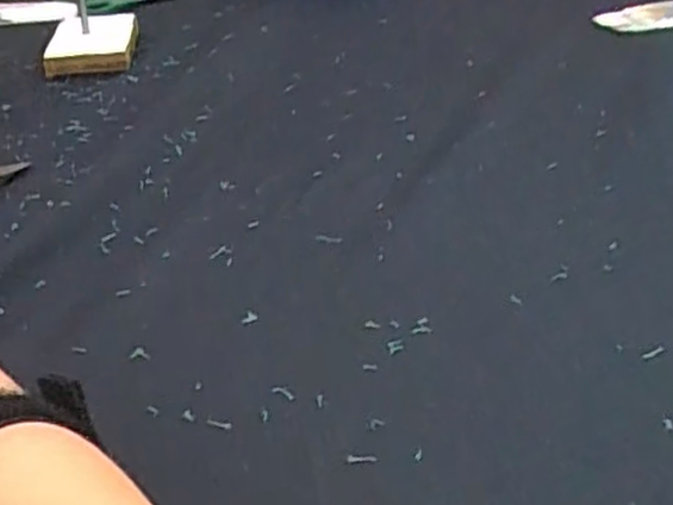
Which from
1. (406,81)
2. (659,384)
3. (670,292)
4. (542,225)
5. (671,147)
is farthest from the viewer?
(406,81)

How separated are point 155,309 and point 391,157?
20.1 centimetres

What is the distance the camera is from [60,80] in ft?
2.056

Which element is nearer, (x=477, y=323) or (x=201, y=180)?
(x=477, y=323)

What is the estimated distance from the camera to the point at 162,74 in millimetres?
632

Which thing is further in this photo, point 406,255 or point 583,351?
point 406,255

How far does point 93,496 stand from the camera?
0.185 meters

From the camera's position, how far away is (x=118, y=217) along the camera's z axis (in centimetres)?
45.6

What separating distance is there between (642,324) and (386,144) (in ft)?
0.713

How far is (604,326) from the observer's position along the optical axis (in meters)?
0.384

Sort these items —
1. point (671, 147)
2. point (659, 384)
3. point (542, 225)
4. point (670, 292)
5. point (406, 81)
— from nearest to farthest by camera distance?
point (659, 384)
point (670, 292)
point (542, 225)
point (671, 147)
point (406, 81)

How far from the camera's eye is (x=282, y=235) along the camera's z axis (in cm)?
45.2

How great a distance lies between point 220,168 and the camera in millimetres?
510

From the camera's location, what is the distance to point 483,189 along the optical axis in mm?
477

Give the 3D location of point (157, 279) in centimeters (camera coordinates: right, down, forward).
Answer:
(-9.6, 1.4, 41.4)

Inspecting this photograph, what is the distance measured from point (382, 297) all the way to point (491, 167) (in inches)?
5.73

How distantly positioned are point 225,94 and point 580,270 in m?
0.305

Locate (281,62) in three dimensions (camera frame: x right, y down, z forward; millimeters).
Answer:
(-47, -162, 653)

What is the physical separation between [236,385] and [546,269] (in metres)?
0.178

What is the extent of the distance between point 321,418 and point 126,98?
35.2 cm

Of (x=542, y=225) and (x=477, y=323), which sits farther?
(x=542, y=225)

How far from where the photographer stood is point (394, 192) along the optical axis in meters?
0.484

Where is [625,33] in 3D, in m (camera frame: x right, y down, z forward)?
(0.266, -0.201, 0.716)
